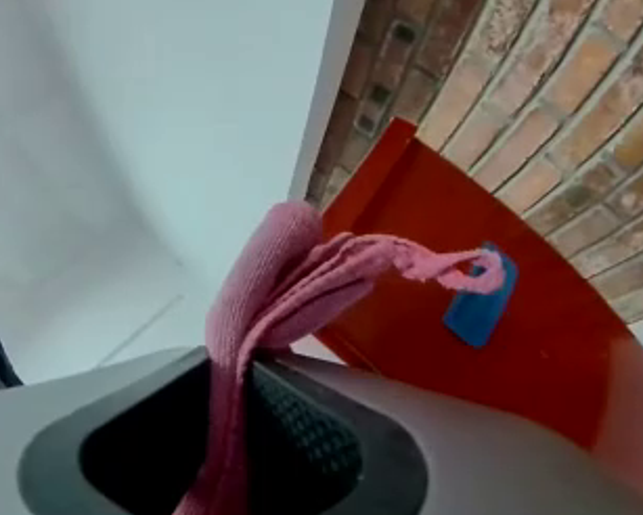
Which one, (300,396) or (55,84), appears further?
(55,84)

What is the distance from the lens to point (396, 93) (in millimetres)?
504

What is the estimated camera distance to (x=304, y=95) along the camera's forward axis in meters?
0.434

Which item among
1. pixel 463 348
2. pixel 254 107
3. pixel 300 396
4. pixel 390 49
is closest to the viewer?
pixel 300 396

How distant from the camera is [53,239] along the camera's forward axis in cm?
216.0

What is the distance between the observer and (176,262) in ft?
9.452

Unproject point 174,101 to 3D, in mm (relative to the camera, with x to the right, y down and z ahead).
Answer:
(-367, -400, 687)

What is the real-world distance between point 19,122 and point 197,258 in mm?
1487

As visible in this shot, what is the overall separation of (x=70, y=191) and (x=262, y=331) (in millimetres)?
2751

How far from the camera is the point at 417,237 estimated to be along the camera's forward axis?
0.244m

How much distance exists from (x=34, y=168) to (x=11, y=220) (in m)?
0.515

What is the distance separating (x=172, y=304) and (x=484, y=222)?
295.3 centimetres

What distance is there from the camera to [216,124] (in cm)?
64.9

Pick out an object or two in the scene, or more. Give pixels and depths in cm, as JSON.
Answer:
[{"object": "small blue tag", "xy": [480, 310], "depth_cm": 22.9}, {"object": "cloth", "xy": [292, 273], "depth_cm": 11.3}]

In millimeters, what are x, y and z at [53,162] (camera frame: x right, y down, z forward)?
(-1868, -619, 1638)

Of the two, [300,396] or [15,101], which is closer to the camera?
[300,396]

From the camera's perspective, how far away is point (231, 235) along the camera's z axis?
3.900 feet

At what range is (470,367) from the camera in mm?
217
